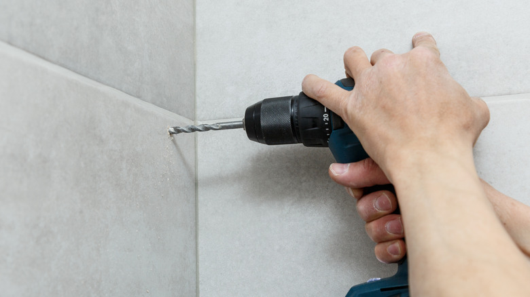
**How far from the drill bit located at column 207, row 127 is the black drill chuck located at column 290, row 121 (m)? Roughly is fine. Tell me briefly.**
Close to 0.08 m.

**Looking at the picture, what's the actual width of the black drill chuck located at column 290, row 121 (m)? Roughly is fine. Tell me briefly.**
Maybe 0.04 m.

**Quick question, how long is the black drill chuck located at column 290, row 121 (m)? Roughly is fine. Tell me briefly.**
Somewhere around 0.08 m.

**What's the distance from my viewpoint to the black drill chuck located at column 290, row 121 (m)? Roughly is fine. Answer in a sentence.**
I'd estimate 0.43 m.

